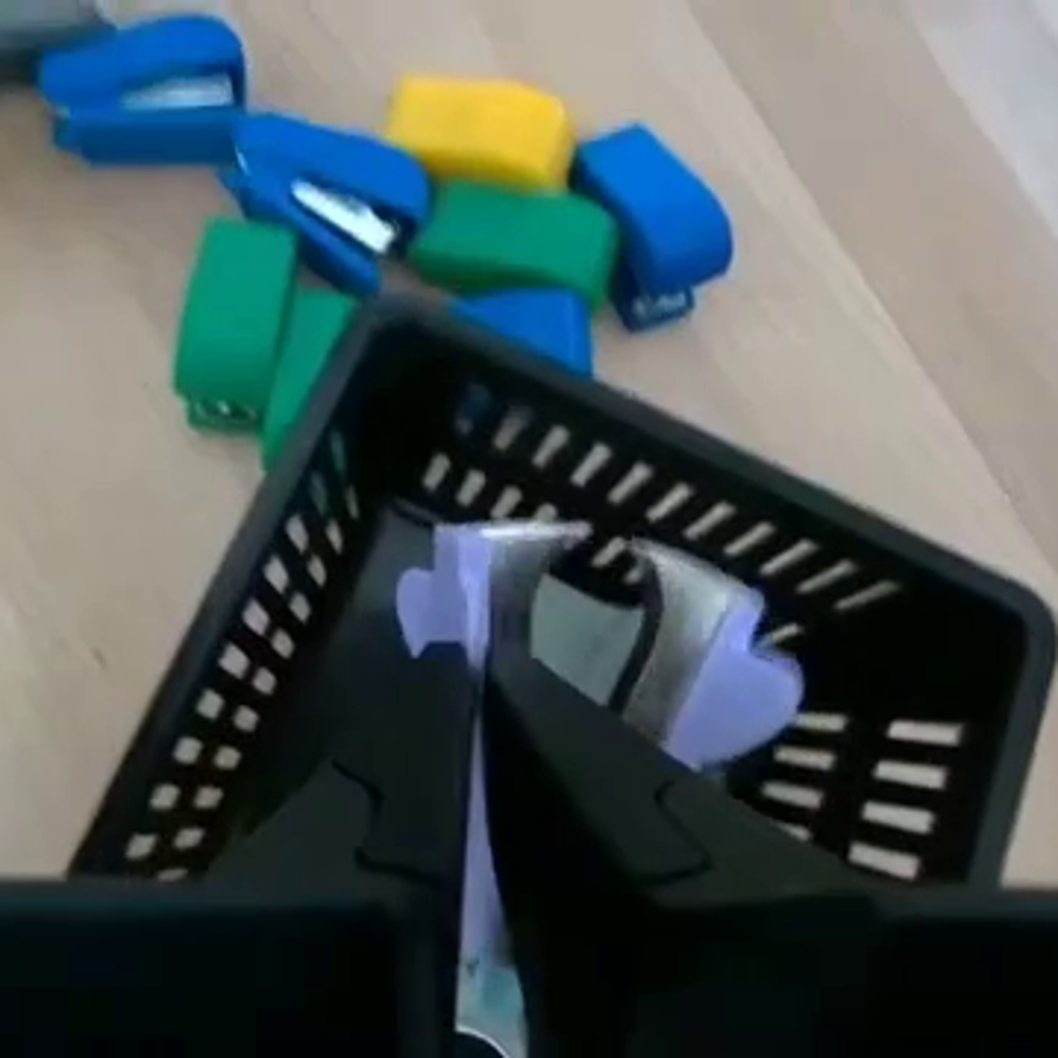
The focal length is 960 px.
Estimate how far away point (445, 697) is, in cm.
8.8
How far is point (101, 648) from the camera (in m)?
0.172
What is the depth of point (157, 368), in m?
0.184
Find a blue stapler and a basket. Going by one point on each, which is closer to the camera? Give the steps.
Blue stapler: pixel (145, 89), depth ≈ 18.3 cm
Basket: pixel (451, 430), depth ≈ 15.8 cm
Comparison: 15.8 < 18.3
Closer: basket
